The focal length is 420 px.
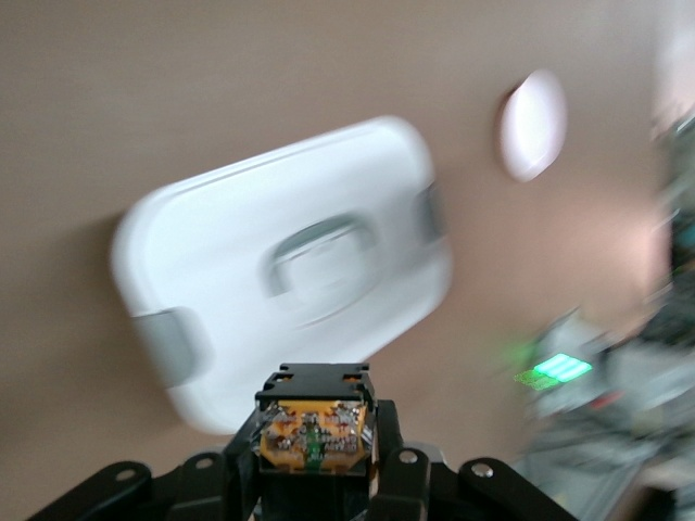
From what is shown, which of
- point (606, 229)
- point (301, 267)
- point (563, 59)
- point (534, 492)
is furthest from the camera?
point (606, 229)

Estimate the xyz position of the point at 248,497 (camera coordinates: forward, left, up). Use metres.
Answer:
(0.124, 0.031, -0.069)

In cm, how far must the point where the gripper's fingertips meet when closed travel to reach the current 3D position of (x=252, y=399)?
24.4

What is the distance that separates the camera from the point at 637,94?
1.118 meters

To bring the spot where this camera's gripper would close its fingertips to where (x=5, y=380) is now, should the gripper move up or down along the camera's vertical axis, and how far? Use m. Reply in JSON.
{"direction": "down", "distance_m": 0.049}

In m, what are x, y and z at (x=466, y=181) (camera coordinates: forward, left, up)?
(0.754, -0.207, 0.150)

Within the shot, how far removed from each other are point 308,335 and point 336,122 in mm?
317

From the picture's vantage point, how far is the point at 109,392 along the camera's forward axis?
45.8 cm

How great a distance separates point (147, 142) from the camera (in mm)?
449

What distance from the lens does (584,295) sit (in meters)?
1.088

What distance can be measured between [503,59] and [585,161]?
384 mm

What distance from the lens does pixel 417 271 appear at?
0.503 metres

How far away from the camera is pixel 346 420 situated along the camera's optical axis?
12.6cm

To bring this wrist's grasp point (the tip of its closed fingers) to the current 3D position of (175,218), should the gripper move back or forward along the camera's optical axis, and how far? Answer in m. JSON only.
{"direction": "forward", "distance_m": 0.162}

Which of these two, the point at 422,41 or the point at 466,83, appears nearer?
the point at 422,41

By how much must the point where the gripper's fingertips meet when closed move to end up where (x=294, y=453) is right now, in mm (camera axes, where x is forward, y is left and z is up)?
(-38, 7, 6)

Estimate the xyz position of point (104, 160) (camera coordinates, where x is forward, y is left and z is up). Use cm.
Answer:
(42.8, 25.2, 10.8)

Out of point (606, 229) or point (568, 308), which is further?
point (606, 229)

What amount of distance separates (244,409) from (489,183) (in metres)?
0.614

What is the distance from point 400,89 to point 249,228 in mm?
400

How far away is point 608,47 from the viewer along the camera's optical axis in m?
0.996

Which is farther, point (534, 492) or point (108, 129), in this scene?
point (108, 129)

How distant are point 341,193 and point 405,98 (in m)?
0.309

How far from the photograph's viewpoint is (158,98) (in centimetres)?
45.0

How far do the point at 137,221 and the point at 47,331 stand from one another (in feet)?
0.670

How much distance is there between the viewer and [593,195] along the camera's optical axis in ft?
3.421

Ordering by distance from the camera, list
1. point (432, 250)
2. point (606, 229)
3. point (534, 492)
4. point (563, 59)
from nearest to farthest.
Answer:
point (534, 492) → point (432, 250) → point (563, 59) → point (606, 229)
